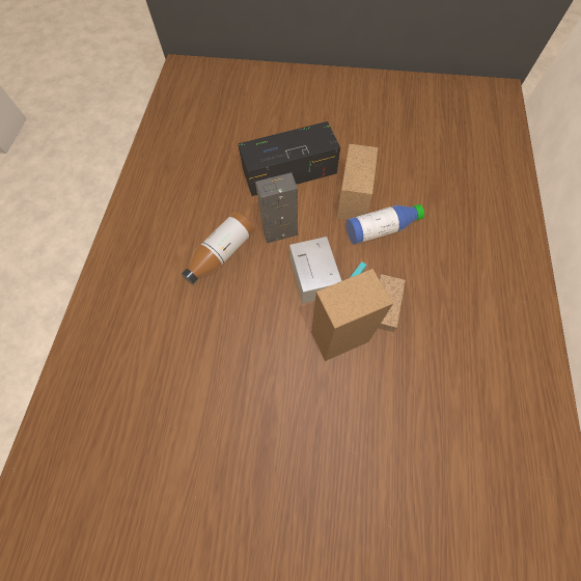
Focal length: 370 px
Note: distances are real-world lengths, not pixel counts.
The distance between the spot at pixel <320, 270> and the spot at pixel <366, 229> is 5 in.
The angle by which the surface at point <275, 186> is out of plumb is 90°.
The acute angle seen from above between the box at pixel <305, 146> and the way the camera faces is 74°.
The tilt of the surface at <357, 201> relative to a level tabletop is 90°.
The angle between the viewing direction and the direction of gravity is 24°.
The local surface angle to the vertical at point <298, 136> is 90°.
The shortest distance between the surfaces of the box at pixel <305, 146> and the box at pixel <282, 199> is 3 in.
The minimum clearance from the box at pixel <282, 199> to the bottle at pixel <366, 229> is 4 in.
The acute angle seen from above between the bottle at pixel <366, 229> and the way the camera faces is 74°.
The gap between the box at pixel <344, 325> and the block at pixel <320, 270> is 2 in.
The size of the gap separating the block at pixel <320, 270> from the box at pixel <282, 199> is 2 in.
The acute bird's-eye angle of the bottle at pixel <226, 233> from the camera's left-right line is 51°.
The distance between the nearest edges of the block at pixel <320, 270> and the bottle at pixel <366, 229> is 2 in.
